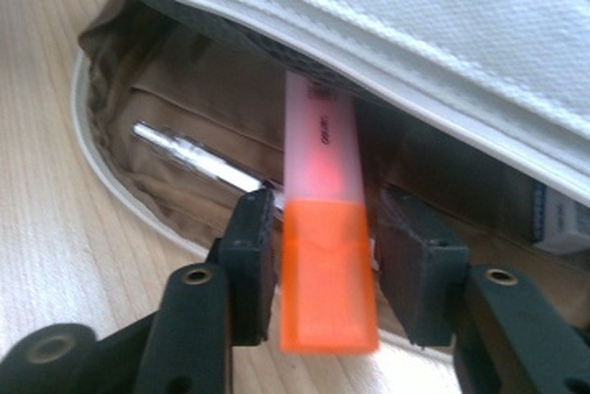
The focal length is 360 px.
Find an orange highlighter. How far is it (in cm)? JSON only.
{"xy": [330, 316], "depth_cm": 7.4}
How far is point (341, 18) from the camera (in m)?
0.07
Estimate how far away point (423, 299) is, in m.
0.07
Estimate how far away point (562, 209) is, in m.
0.12
